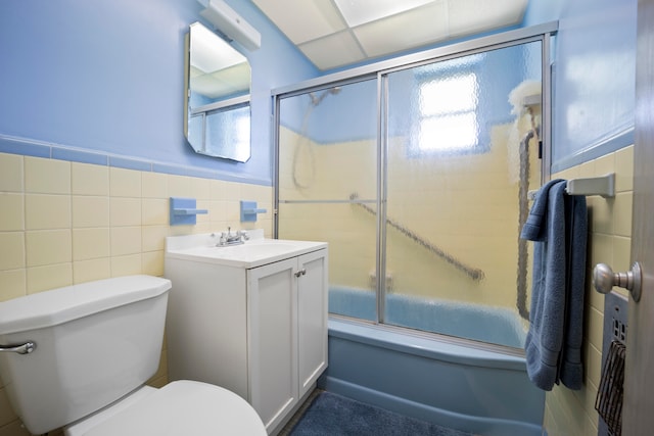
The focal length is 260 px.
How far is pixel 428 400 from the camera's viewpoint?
1.33 m

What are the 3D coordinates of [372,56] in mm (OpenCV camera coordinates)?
(401, -1423, 2322)

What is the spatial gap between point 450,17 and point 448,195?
4.32 ft

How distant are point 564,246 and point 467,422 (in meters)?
1.00

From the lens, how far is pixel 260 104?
1.82 meters

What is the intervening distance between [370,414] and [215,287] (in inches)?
42.0

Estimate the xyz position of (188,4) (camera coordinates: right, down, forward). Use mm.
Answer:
(-697, -1075, 1326)

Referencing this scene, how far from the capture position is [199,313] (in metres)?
1.05

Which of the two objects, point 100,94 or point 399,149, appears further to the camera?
point 399,149

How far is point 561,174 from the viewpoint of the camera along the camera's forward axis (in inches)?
42.6

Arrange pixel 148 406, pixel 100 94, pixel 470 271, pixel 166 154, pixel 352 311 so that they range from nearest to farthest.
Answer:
pixel 148 406 → pixel 100 94 → pixel 166 154 → pixel 470 271 → pixel 352 311

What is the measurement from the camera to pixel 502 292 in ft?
4.65

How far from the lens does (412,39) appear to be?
2.06m

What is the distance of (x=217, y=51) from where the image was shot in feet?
4.76

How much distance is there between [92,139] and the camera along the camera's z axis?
3.23 ft

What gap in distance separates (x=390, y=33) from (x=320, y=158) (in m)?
1.10

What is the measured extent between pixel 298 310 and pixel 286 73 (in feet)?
5.90

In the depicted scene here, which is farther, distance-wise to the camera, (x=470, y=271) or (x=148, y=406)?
(x=470, y=271)

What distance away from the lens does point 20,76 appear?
0.83 metres

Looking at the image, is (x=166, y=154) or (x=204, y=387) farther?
(x=166, y=154)

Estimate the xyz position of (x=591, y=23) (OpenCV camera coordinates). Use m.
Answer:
(0.86, -0.63, 0.86)

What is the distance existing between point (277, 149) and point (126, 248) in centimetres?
117

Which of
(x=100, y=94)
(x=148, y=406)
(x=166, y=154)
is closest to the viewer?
(x=148, y=406)
